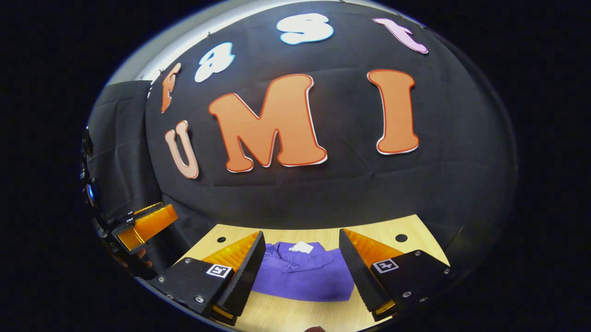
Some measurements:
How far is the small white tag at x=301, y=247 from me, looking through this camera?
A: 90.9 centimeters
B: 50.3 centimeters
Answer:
B
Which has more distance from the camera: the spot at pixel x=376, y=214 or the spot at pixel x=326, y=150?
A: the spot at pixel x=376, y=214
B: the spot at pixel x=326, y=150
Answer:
A
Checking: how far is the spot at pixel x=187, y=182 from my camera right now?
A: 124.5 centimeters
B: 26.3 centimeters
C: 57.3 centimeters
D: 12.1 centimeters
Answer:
C
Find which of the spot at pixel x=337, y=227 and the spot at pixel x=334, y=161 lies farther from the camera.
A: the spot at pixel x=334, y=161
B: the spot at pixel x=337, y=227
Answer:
B
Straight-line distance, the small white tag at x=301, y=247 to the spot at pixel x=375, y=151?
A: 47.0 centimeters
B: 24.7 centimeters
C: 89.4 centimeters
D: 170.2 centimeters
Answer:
A
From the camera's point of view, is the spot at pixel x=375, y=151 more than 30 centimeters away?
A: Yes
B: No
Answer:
A
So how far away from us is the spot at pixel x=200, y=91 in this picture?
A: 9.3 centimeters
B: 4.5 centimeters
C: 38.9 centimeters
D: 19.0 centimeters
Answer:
C
